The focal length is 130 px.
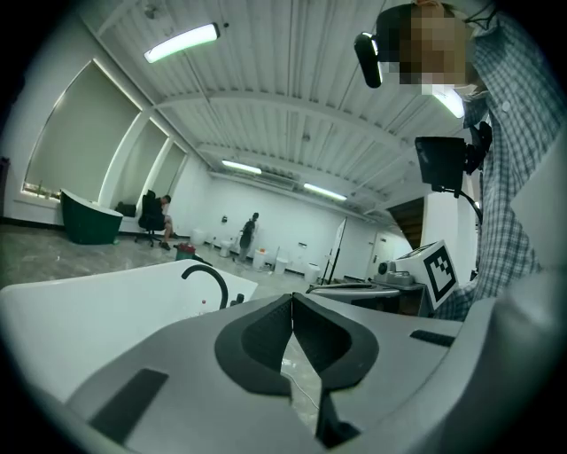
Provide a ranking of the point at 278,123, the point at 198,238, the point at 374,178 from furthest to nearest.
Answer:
the point at 198,238 > the point at 374,178 > the point at 278,123

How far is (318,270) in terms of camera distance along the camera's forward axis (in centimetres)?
408.4

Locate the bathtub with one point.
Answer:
(80, 318)

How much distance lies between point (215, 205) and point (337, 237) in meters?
4.253

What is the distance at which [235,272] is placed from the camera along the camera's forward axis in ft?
9.942

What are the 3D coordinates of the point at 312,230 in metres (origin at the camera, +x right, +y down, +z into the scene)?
(0.891, 0.184, 4.582)

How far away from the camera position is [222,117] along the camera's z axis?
208.5 cm

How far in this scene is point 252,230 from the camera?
4.022 m

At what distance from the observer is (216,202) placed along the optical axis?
4.576 metres

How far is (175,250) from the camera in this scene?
264.7 centimetres

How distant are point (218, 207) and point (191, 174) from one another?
4.865 feet

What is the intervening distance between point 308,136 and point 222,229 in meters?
3.980

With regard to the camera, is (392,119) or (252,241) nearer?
(392,119)

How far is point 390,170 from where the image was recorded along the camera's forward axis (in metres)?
2.179

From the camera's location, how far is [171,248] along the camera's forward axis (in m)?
2.629

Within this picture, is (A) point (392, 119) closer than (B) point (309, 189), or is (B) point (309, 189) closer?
(A) point (392, 119)

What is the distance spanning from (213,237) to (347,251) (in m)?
4.894

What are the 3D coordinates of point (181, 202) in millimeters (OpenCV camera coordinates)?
(-3324, -729, 3561)
